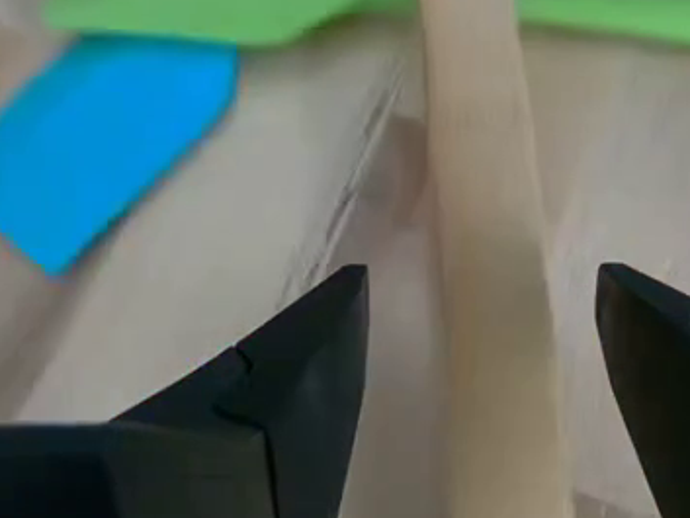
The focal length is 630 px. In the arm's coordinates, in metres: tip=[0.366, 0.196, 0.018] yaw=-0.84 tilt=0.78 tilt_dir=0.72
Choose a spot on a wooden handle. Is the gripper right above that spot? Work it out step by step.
Wooden handle: pixel (513, 317)
Where the gripper would land: (489, 293)
Offset right in the picture ≈ 0.004 m
Offset up in the picture ≈ -0.004 m
Picture right, in the arm's axes = (cos(yaw), sin(yaw)) = (cos(-0.84), sin(-0.84)) = (0.667, -0.745)
Picture up, in the arm's axes = (-sin(yaw), cos(yaw)) = (0.745, 0.667)
Move = offset right · picture right + offset up · picture up = 0.004 · (0.667, -0.745) + (-0.004) · (0.745, 0.667) = (0.000, -0.006) m
New position = tip + move = (0.366, 0.196) + (0.000, -0.006) = (0.366, 0.190) m
Length of the move = √(0.000² + (-0.006)²) = 0.006 m
Lined up (within 0.02 m)? 0.006 < 0.02, so yes
